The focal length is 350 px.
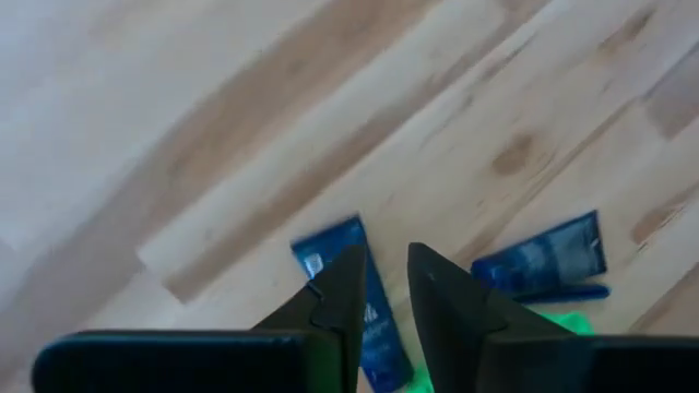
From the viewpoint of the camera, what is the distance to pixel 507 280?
21.7 centimetres

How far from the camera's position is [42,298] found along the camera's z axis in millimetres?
197

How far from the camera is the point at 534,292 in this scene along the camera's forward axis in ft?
0.742

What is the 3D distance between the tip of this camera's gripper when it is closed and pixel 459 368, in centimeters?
4.8

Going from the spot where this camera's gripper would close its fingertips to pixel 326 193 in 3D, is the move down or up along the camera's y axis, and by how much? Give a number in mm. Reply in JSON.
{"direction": "up", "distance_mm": 23}

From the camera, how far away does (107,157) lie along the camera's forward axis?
19.7 cm

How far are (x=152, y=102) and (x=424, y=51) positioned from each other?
16.5cm

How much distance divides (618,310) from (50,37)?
1.323 ft

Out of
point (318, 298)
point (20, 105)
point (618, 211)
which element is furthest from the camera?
point (618, 211)

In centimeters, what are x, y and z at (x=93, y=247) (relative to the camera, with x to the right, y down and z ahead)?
(-14.7, 2.7, 19.9)

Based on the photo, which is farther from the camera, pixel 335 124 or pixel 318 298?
pixel 335 124

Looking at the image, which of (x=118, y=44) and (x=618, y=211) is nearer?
(x=118, y=44)

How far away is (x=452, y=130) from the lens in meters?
0.229

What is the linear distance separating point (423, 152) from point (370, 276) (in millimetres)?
85

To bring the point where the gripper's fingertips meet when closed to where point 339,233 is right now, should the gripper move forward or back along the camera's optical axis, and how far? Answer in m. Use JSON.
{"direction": "forward", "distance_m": 0.105}

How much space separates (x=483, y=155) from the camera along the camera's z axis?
0.233m

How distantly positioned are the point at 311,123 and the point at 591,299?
23.2 cm

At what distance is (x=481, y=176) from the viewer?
23.4cm

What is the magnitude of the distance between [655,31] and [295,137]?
10.35 inches

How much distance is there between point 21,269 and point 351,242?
18.5cm

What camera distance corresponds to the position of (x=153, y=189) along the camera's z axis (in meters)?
0.202

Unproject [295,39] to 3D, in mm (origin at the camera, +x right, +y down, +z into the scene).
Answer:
(-33, -95, 209)

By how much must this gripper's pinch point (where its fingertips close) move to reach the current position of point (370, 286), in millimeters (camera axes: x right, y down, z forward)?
(1, 32, 97)

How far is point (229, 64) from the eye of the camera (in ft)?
0.671

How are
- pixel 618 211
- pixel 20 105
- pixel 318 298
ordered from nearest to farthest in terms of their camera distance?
1. pixel 318 298
2. pixel 20 105
3. pixel 618 211

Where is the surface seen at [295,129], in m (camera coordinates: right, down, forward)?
(-0.034, -0.042, 0.213)

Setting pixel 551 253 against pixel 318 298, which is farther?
pixel 551 253
